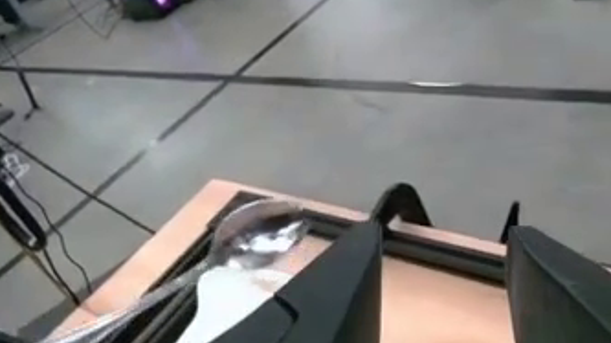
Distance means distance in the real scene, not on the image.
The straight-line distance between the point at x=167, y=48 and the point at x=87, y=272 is 2.19 m.
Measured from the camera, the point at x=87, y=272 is 2.37 m away.
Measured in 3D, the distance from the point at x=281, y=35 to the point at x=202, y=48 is 0.60 m.
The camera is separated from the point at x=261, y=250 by 0.67 m.
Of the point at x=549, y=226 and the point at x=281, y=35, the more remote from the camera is the point at x=281, y=35.
